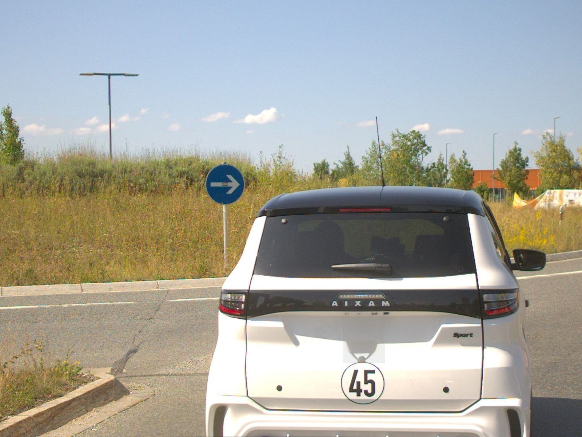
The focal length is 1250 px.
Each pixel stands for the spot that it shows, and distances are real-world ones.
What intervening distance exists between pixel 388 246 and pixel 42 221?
15.3 m

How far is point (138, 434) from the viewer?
7.44 metres

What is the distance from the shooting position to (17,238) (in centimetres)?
1969

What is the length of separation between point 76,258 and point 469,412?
548 inches

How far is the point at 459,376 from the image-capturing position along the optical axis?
5.37 metres

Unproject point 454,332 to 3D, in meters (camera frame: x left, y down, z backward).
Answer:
(-0.70, 0.49, -5.39)

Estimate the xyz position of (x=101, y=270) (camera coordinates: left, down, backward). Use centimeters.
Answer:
(280, 76, -1836)

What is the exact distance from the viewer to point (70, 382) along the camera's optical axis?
8.42m

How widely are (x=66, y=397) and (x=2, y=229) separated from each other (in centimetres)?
1244

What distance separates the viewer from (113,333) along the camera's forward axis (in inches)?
472

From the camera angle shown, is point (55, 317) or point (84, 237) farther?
point (84, 237)

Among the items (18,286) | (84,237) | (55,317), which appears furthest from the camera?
(84,237)

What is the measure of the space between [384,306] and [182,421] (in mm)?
2732

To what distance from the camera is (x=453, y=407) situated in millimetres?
5386

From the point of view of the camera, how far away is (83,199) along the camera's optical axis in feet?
76.3

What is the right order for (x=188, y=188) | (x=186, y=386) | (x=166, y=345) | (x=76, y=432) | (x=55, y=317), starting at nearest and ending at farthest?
(x=76, y=432) → (x=186, y=386) → (x=166, y=345) → (x=55, y=317) → (x=188, y=188)

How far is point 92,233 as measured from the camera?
790 inches

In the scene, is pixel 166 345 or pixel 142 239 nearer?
pixel 166 345

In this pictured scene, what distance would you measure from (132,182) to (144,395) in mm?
15393

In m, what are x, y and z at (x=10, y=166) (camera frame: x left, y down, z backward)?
(5.44, -1.01, -24.08)

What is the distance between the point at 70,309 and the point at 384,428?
9.11 meters

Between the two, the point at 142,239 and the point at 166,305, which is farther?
the point at 142,239

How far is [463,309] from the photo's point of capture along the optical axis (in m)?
5.45
